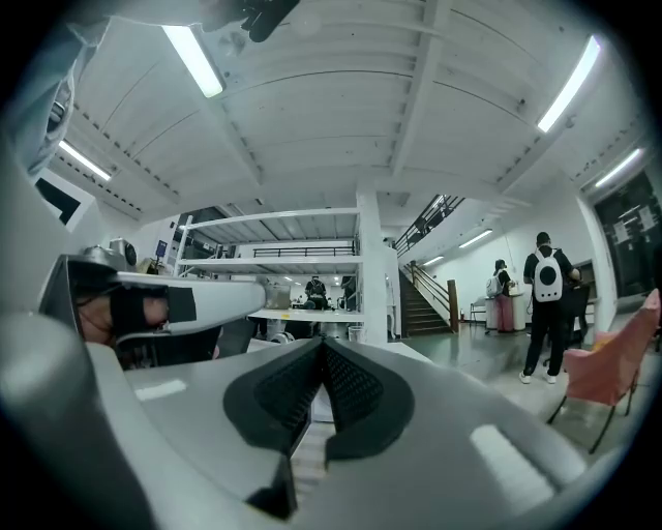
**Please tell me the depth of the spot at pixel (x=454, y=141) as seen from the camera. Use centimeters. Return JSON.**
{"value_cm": 128.6}

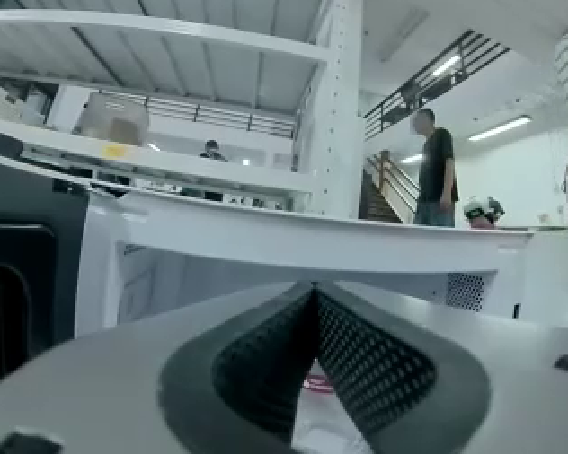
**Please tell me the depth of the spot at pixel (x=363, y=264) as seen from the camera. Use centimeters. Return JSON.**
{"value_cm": 17.0}

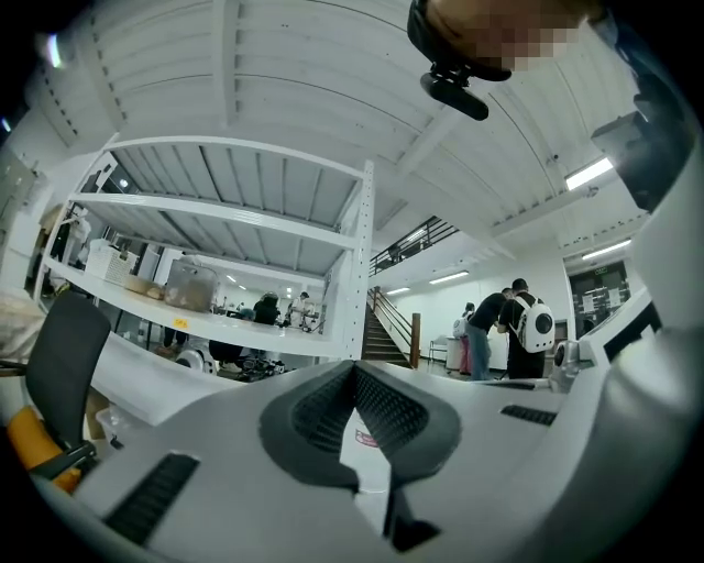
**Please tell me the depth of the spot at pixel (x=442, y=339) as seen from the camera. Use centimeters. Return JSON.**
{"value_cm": 376.3}

